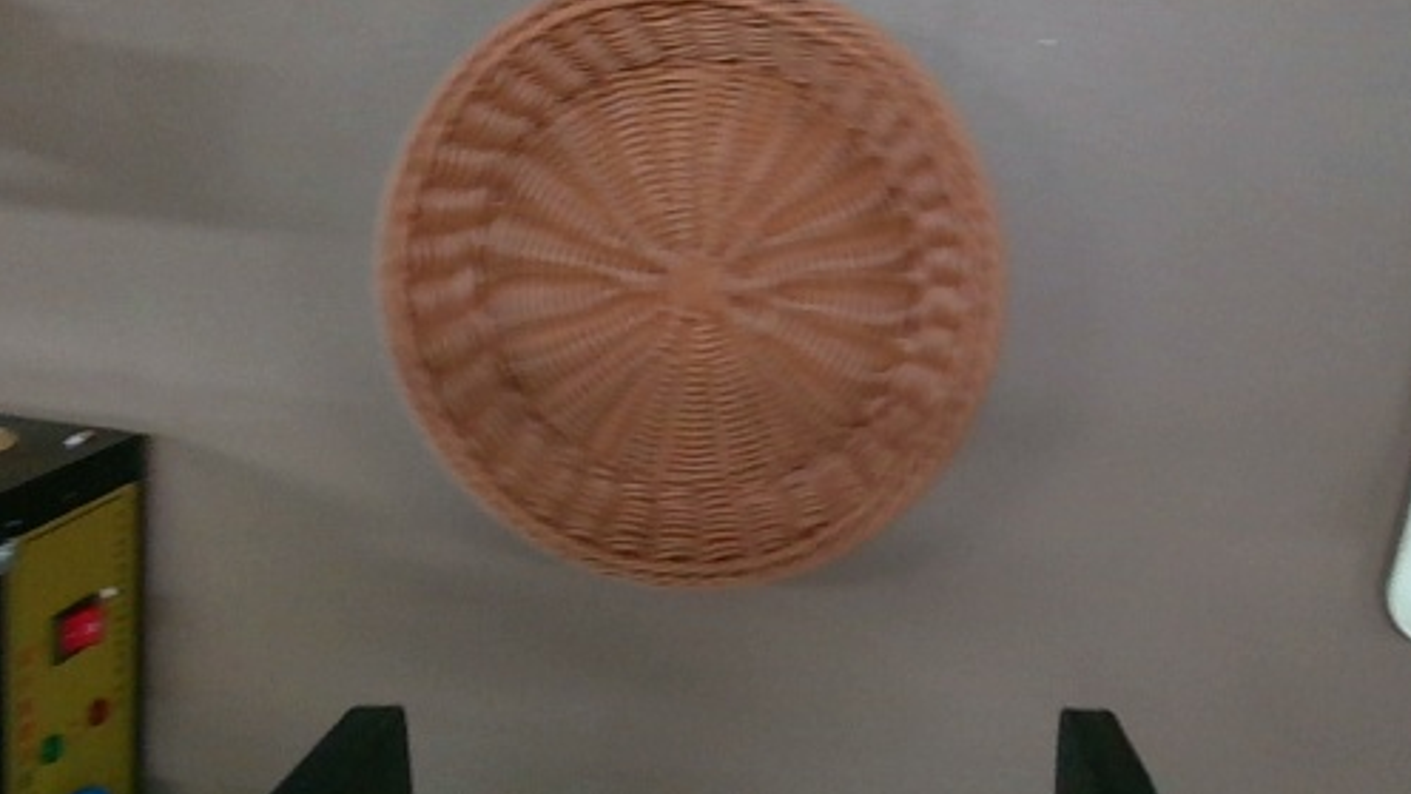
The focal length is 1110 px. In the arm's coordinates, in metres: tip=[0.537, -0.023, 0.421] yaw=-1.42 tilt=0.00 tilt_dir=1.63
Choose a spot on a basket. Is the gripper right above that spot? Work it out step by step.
Basket: at (689, 274)
Going straight down, the gripper lands at: (798, 344)
Gap right in the image ≈ -0.055 m
Gap up in the image ≈ 0.036 m
Image right, in the arm's axes = (cos(yaw), sin(yaw)) = (cos(-1.42), sin(-1.42)) = (0.150, -0.989)
Image up, in the arm's axes = (-sin(yaw), cos(yaw)) = (0.989, 0.150)
Move = gap right · image right + gap up · image up = -0.055 · (0.150, -0.989) + 0.036 · (0.989, 0.150) = (0.027, 0.060) m
Target = tip + move = (0.537, -0.023) + (0.027, 0.060) = (0.564, 0.037) m
Distance to move = √(0.027² + 0.060²) = 0.066 m
Lined up (within 0.02 m)? 0.066 ≥ 0.02, so no
